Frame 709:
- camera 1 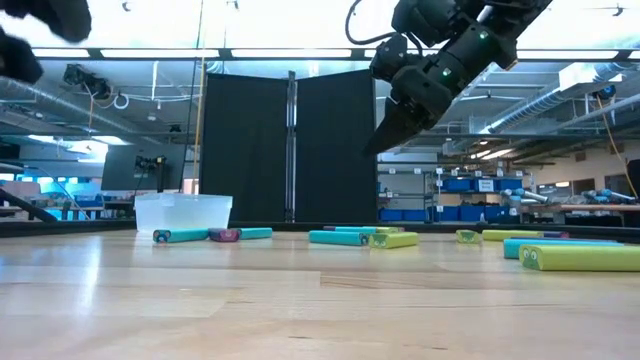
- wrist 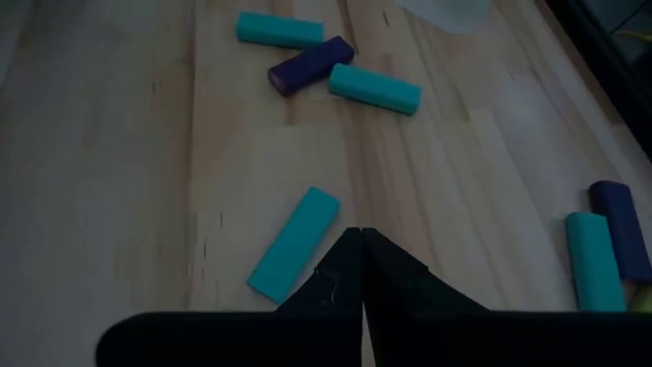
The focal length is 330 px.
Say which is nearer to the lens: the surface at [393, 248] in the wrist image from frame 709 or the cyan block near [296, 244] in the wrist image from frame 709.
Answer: The surface at [393, 248] in the wrist image from frame 709.
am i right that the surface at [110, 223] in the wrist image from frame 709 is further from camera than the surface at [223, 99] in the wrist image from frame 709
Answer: No.
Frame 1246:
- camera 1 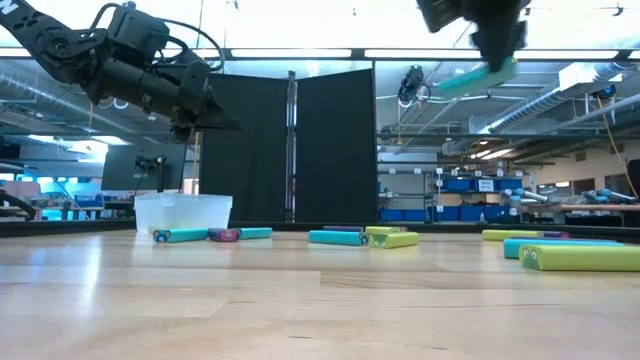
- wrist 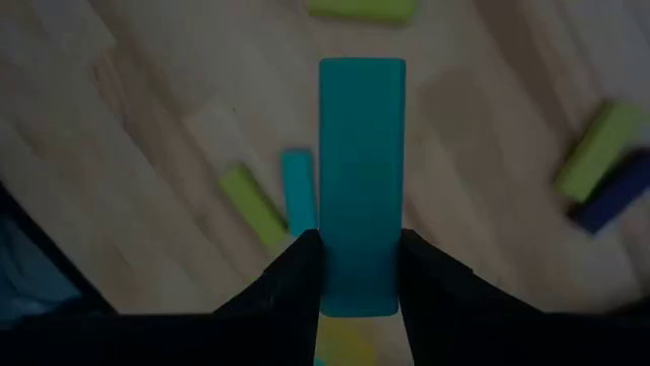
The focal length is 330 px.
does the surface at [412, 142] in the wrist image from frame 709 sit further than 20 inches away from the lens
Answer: No.
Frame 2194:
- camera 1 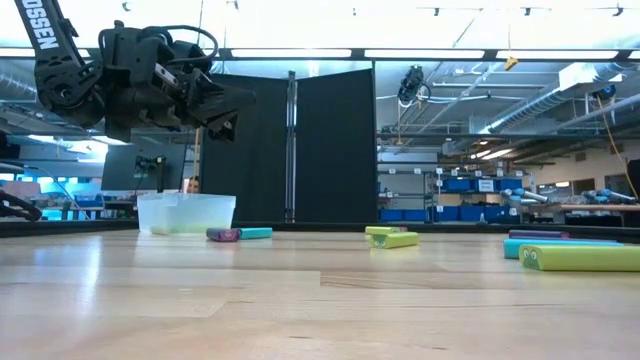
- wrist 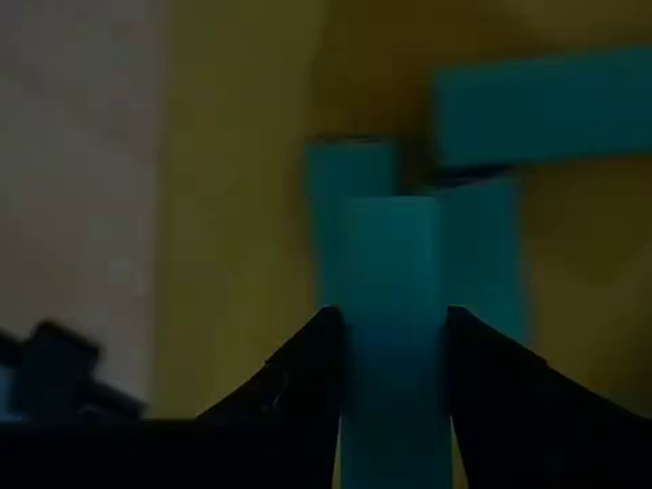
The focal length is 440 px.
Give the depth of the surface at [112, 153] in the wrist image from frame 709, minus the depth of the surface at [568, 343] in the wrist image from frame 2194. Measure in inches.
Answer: 3.5 inches.
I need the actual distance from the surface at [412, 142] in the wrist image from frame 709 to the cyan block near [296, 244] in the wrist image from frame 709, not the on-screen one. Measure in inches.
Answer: 5.1 inches.
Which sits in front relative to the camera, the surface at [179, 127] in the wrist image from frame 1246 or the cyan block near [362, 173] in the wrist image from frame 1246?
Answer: The cyan block near [362, 173] in the wrist image from frame 1246.
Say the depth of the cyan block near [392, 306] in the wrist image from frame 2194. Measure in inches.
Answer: 3.4 inches.
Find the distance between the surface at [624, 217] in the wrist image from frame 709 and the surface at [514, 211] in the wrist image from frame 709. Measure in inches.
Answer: 3.0 inches.
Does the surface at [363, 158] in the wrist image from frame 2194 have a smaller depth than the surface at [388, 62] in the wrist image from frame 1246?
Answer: No.
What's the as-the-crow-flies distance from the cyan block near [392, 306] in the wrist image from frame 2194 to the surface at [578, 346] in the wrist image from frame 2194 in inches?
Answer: 3.8 inches.
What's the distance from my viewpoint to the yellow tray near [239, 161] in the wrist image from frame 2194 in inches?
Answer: 5.4 inches.
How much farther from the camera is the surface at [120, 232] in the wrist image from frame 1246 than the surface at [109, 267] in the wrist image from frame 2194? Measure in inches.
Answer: 6.7 inches.
